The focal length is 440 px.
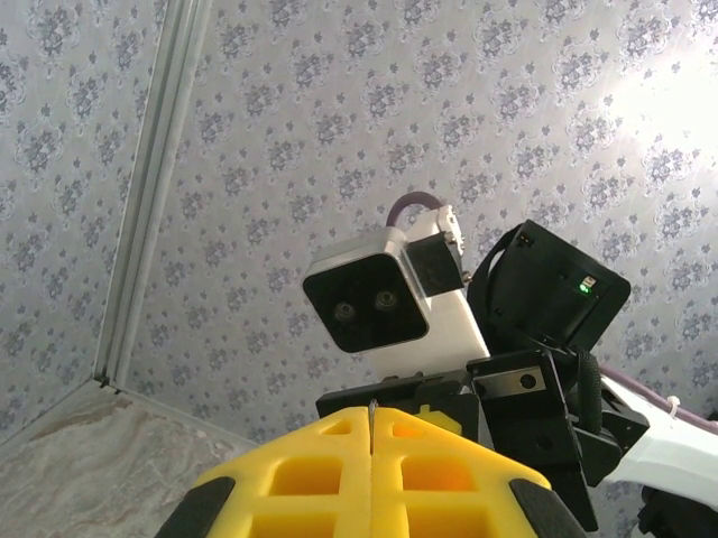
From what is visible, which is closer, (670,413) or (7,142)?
(670,413)

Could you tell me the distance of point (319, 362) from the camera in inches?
30.78

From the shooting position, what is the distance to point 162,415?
76.7cm

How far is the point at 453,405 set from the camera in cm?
15.8

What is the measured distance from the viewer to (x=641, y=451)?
289mm

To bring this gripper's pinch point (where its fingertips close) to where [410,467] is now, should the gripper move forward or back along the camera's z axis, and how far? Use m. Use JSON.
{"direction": "back", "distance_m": 0.022}

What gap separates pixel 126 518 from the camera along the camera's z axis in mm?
584

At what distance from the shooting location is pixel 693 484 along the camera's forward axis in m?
0.326

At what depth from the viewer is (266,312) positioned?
76.4cm

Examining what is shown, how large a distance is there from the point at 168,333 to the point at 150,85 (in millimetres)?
422

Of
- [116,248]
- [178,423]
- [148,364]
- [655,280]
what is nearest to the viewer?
[655,280]

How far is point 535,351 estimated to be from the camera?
178mm

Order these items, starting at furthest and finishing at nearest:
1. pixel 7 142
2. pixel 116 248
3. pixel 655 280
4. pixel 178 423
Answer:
pixel 178 423 → pixel 116 248 → pixel 655 280 → pixel 7 142

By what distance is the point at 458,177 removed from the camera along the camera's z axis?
2.147 feet

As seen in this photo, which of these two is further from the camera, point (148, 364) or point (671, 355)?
point (148, 364)

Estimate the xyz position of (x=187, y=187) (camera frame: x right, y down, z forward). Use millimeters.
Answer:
(-286, -133, 711)

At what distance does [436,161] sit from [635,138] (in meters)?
0.275

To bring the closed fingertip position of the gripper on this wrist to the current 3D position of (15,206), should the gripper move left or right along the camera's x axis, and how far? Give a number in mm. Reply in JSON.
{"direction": "left", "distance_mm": 395}

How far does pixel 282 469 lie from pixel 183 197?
2.370 feet

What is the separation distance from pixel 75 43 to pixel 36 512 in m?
0.571

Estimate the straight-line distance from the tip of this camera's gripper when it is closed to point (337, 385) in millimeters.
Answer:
721

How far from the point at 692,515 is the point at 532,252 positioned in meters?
0.334

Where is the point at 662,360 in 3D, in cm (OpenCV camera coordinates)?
(48.0, 14.6, 70.2)

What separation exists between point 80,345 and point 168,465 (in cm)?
25.1

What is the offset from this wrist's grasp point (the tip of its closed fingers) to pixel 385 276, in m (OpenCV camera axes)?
(0.007, -0.033, 0.072)

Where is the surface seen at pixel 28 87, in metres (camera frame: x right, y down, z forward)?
(-0.345, -0.187, 0.448)
